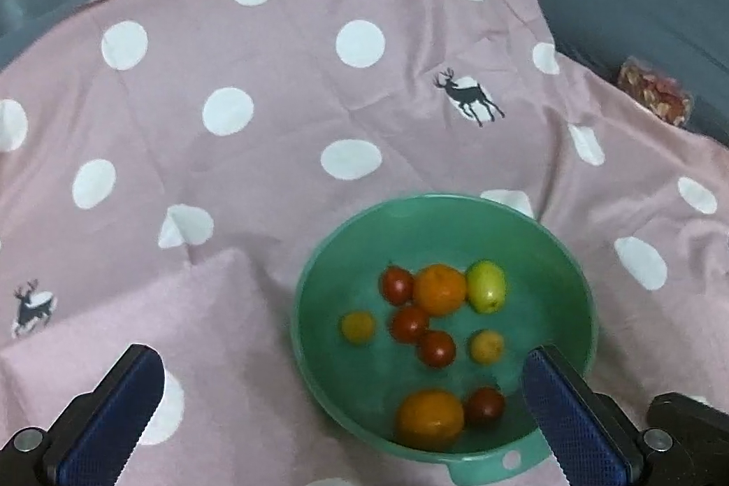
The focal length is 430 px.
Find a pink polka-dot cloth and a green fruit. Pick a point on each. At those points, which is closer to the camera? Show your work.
Pink polka-dot cloth: at (243, 59), depth ≈ 54.9 cm
Green fruit: at (487, 284), depth ≈ 32.8 cm
Depths: 32.8 < 54.9
Closer to the camera: green fruit
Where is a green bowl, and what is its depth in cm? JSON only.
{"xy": [551, 255], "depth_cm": 29.7}
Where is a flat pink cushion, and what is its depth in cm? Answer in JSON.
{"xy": [166, 339], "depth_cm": 34.9}
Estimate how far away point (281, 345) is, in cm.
30.9
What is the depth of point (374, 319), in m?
0.34
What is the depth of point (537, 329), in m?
0.31
